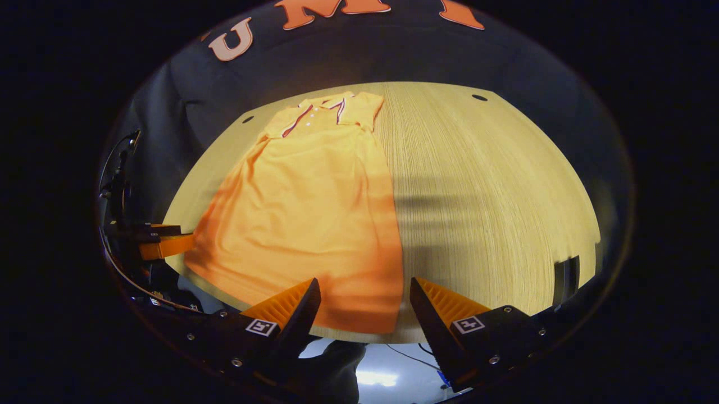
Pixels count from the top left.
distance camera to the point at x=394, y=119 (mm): 319
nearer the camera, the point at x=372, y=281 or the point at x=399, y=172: point at x=372, y=281
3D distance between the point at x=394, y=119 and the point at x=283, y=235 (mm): 311
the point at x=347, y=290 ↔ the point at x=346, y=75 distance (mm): 699
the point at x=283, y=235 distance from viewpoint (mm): 192
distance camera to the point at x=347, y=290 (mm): 149
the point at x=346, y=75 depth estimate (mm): 475
